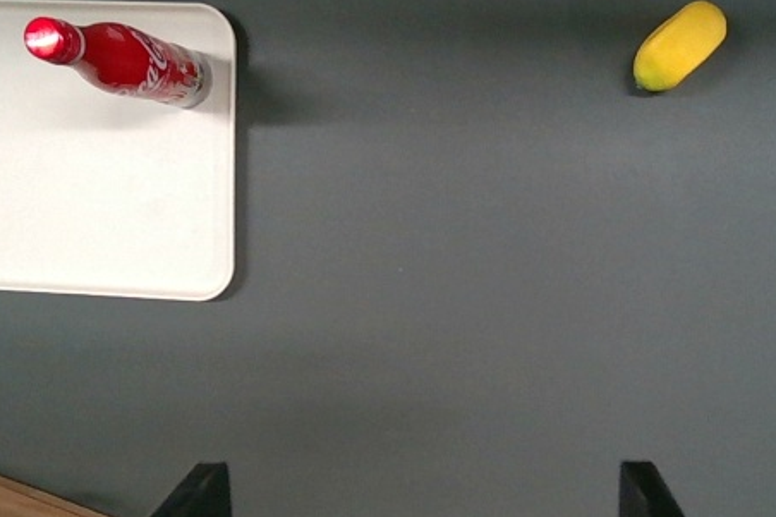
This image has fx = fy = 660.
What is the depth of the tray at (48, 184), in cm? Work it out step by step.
Actual size ≈ 26.6 cm
Edges: (63, 291), (71, 1)
Size in pixels = √((71 − 63)² + (291 − 1)²) = 290 px
Distance = focal length × actual size / size in pixels = 660 × 26.6 / 290 = 60.5 cm
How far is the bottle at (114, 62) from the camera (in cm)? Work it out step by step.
Actual size ≈ 5.0 cm
Edges: (106, 90), (127, 25)
Size in pixels = √((127 − 106)² + (90 − 25)²) = 68 px
Distance = focal length × actual size / size in pixels = 660 × 5.0 / 68 = 48.5 cm
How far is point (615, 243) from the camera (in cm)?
59.6
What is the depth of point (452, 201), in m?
0.60
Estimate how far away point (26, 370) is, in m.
0.63
